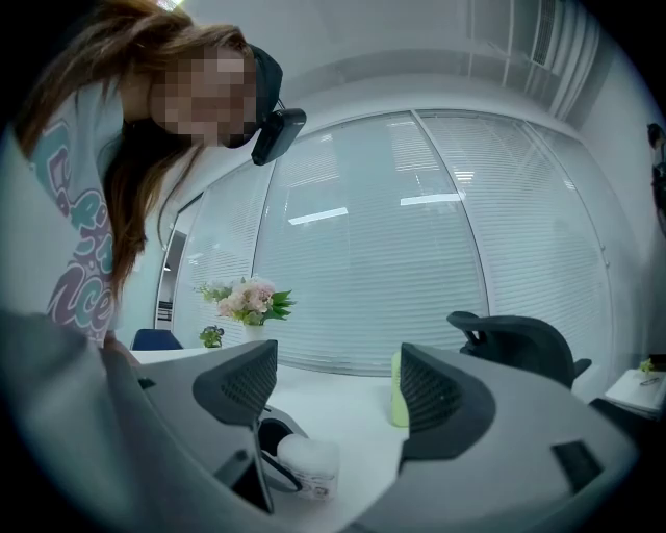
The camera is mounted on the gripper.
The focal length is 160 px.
### I'd like the distance from the camera to the spot at pixel (218, 233). A rough figure will do.
1050 millimeters.

### Tell me the distance from the camera to the spot at pixel (314, 410). A rough figure will do.
290 millimeters.

### The spot at pixel (274, 181) and the spot at pixel (314, 410): distance? A rough figure will do.
1217 millimeters.

### From the viewpoint of this shot, is the spot at pixel (227, 222) under 540 millimeters away? True or false?
False.

### Estimate the distance from the camera to the spot at pixel (274, 181). A rough figure will do.
969 millimeters.

